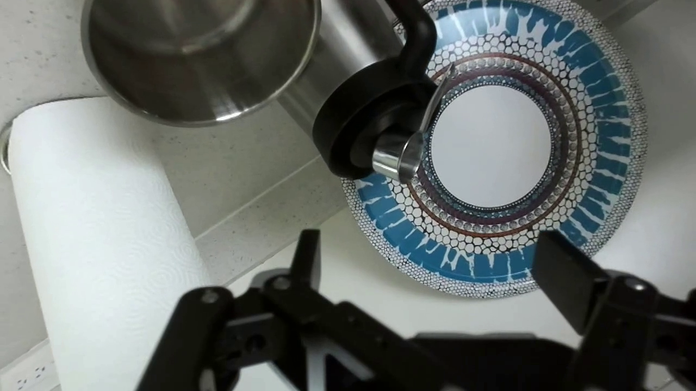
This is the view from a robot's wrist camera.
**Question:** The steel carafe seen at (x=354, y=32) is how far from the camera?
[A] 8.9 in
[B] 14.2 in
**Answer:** [B]

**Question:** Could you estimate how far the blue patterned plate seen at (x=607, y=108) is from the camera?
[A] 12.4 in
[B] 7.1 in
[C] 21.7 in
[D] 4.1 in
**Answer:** [C]

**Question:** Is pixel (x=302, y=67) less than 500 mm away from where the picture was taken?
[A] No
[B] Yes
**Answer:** [B]

